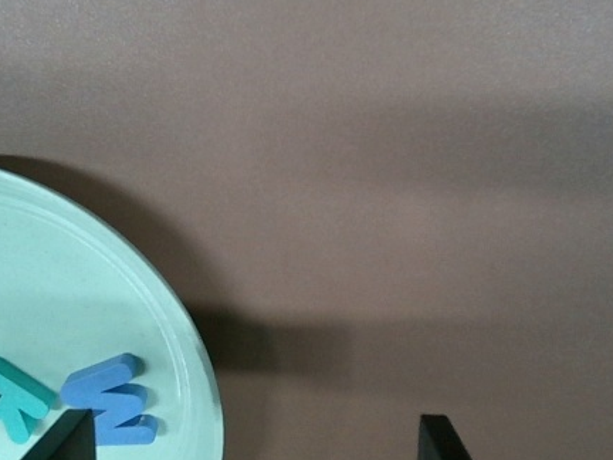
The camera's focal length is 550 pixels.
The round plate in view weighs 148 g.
**Question:** Is the teal letter at <6, 398> less than 9 cm out from the lens? Format: JSON
**Answer:** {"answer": false}

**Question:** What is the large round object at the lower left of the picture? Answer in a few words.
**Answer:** A pale mint-green plate

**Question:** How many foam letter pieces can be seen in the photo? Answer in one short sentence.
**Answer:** There are two foam letter pieces in view.

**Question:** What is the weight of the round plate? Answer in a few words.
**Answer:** 148 g

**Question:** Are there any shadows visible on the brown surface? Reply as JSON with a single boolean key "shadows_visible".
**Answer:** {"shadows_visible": true}

**Question:** If I'm looking through this camera, how far away is pixel <386, 124> in cm? Roughly is fine. Format: JSON
**Answer:** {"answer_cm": 19}

**Question:** what depth is the blue letter at <111, 401> at
I need it in cm. Roughly is fine. Format: JSON
**Answer:** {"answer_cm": 21}

